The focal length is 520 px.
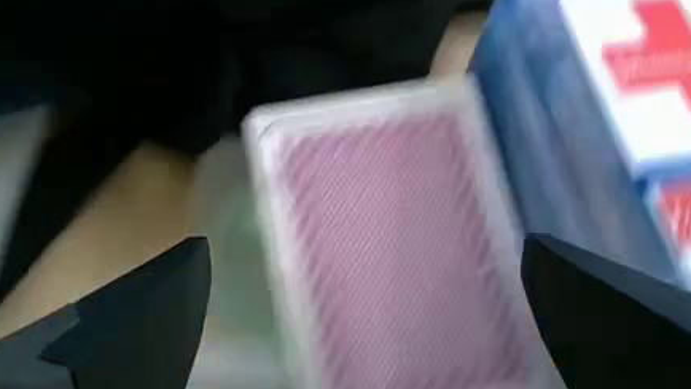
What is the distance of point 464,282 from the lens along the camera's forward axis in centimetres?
12.9

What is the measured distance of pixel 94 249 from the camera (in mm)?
156

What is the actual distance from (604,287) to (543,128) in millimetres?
56

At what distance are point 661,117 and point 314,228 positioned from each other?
0.269 feet

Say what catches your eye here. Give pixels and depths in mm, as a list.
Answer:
- pink-backed card deck [394, 265]: 129 mm

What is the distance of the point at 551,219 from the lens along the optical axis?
0.131 metres

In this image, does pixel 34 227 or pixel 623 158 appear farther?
pixel 34 227

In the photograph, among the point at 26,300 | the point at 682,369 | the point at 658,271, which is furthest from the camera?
the point at 26,300

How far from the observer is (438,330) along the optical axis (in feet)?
0.414

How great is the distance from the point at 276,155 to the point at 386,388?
61 millimetres

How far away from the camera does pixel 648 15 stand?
125 millimetres

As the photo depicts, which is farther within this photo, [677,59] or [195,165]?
[195,165]

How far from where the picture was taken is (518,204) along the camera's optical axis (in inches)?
5.56

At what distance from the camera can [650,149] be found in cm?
11.1

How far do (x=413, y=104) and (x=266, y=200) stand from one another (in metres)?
0.048

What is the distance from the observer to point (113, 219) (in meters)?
0.160

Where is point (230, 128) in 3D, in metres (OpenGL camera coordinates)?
(-0.036, 0.020, -0.157)

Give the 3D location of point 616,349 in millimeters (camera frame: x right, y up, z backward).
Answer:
(41, -24, -81)
